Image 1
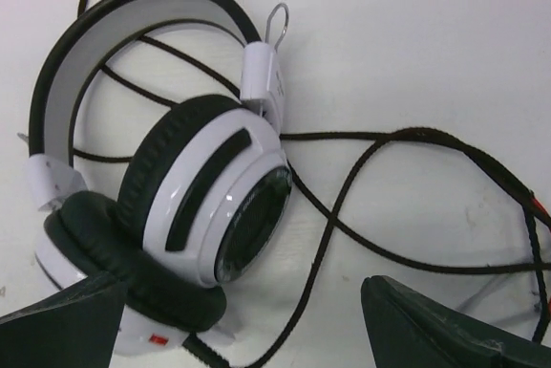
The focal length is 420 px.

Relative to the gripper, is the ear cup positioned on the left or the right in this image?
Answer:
Left
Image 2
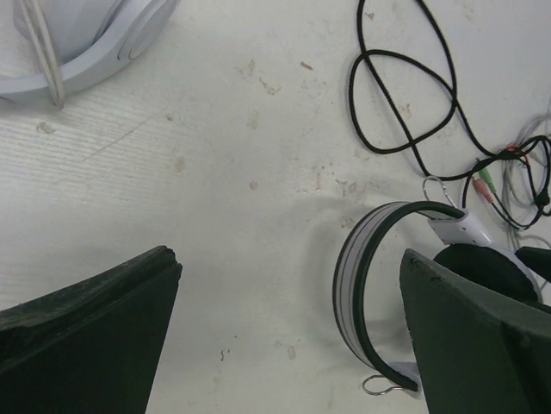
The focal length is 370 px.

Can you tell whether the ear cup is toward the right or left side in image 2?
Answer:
Right
